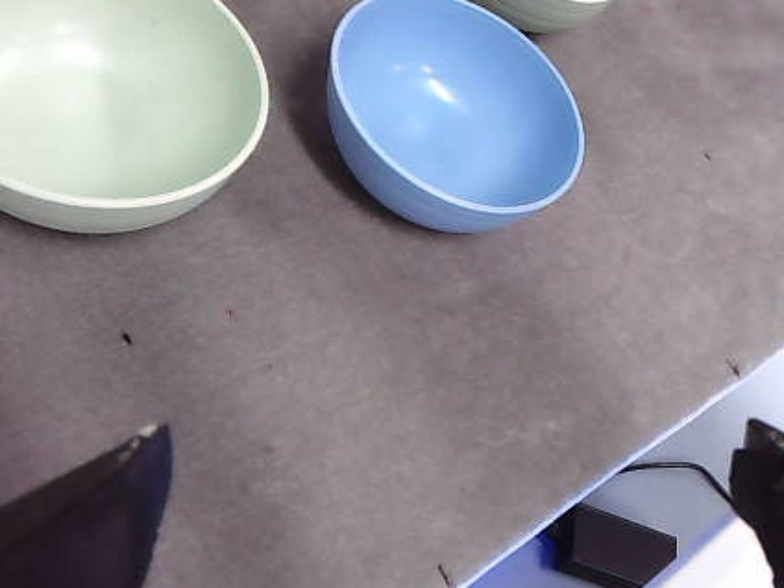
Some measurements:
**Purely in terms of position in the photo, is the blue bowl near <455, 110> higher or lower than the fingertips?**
higher

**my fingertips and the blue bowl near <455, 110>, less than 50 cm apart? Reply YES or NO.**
YES

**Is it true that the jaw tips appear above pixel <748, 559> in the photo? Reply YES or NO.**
YES

